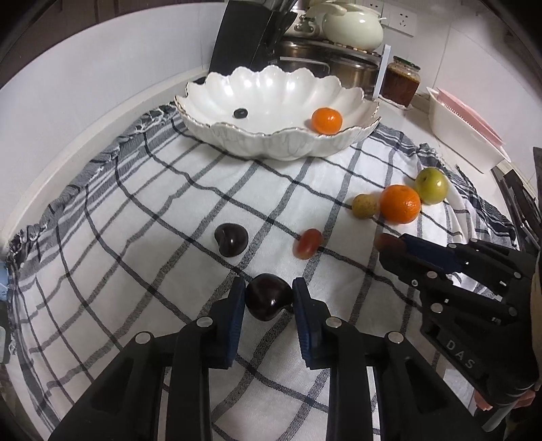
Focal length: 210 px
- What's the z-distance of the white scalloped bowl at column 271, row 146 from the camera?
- 0.184m.
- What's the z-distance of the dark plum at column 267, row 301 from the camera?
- 0.110m.
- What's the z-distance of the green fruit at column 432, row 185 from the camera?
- 0.191m.
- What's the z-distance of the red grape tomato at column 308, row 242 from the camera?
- 0.170m.
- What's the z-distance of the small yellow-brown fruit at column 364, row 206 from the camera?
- 0.188m.
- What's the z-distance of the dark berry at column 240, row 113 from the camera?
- 0.283m.
